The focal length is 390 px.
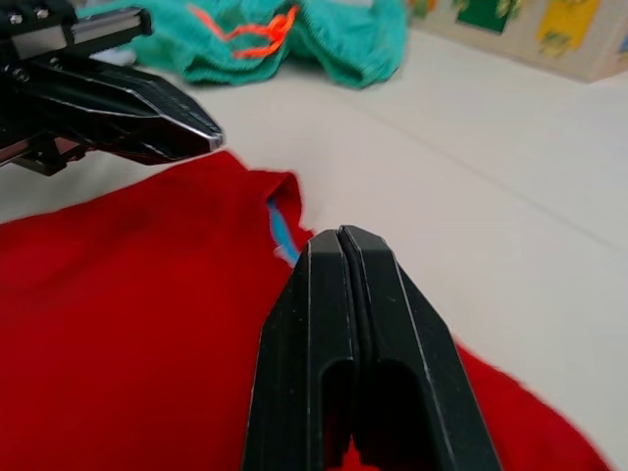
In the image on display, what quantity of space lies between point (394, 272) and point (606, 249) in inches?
7.66

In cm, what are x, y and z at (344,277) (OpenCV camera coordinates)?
(0.5, 0.8, 6.9)

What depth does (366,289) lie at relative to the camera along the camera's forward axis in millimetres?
67

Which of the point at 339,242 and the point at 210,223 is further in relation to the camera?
the point at 210,223

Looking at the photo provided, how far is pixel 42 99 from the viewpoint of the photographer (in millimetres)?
133

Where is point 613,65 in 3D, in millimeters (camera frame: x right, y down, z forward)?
(304, -171, 386)

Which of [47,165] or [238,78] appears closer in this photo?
[47,165]

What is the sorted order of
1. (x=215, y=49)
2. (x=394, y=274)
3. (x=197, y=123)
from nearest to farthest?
(x=394, y=274), (x=197, y=123), (x=215, y=49)

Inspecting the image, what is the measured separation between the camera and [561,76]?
404 mm

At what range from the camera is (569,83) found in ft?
1.281

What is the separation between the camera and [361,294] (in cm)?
6.7

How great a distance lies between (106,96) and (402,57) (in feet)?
1.272

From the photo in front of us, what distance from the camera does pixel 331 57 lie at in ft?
1.143

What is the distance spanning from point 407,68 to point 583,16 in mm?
171

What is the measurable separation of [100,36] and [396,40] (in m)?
0.322

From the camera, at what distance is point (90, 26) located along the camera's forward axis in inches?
6.21

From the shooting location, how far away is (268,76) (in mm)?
368

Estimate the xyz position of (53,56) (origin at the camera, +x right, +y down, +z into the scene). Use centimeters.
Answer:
(-9.7, -6.6, 14.1)

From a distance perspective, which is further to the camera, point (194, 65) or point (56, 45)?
point (194, 65)

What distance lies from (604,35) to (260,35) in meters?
0.328

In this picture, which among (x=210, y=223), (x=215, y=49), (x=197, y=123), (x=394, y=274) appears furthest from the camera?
(x=215, y=49)

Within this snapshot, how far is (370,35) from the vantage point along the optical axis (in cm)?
39.3

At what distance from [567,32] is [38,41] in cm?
45.5
